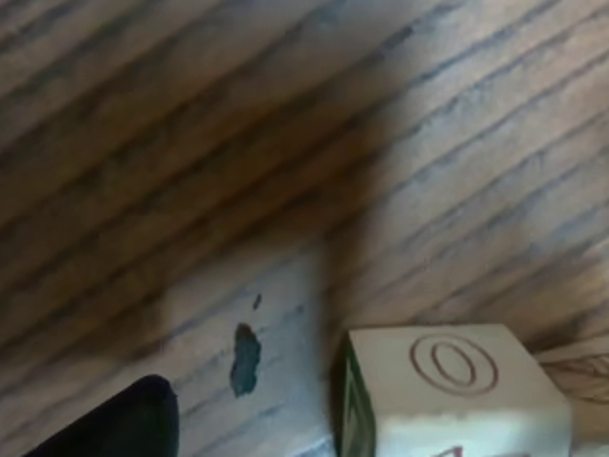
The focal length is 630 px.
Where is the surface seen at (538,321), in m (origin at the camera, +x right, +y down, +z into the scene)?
(0.045, 0.018, 0.117)

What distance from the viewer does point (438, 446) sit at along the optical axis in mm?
89

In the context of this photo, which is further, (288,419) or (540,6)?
(288,419)

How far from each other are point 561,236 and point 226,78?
0.218ft

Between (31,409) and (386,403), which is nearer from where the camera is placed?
(386,403)

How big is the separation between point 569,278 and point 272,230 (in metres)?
0.057

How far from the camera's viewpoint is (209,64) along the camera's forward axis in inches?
3.94

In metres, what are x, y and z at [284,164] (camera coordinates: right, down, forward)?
(-0.003, -0.011, 0.105)

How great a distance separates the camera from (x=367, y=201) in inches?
4.26

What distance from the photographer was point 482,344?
10.7cm

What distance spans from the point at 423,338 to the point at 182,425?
4.6 cm

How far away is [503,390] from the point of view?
0.094 metres

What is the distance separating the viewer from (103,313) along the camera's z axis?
0.111 meters

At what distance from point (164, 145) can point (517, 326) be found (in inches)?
2.83

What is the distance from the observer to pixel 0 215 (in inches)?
4.15

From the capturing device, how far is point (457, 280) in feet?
0.373

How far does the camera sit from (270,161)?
10.5 centimetres

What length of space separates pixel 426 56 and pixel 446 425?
0.058 metres

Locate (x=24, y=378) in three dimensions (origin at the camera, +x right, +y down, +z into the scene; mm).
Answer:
(-45, 25, 114)
